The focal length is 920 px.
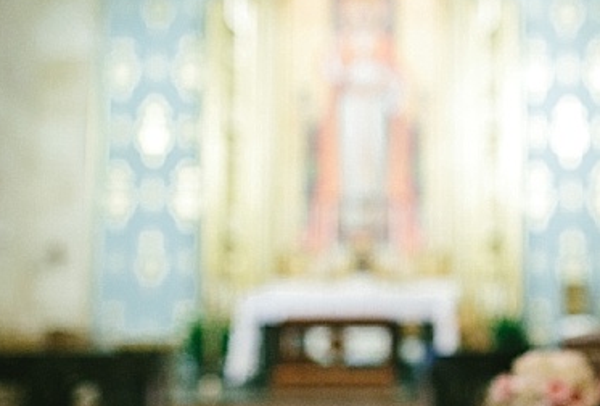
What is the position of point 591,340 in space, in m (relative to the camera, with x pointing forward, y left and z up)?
(2.73, -0.90, -0.42)

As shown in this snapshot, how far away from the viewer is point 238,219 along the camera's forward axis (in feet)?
35.0

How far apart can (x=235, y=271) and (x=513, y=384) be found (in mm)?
8058

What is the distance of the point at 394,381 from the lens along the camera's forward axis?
28.0 ft

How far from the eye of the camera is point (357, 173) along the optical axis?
10.6 metres

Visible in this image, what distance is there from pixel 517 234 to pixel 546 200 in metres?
0.57

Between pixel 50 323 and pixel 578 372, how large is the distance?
9121 millimetres

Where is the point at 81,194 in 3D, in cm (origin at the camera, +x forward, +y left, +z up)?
(1107, 248, 8)

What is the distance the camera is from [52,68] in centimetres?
1133

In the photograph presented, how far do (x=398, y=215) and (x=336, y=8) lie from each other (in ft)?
8.51

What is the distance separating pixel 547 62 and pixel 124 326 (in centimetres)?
580

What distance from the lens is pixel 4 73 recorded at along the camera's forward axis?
10.9 metres

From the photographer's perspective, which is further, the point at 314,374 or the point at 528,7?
the point at 528,7

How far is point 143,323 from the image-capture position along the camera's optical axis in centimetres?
1079

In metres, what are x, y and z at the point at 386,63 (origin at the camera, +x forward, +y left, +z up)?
(10.86, -1.03, 1.62)

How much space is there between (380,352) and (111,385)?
13.9ft

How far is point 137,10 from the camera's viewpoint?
1153 cm

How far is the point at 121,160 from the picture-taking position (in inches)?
441

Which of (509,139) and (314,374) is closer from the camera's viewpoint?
(314,374)

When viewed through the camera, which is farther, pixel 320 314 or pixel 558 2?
pixel 558 2

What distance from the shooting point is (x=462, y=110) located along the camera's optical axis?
1056 cm
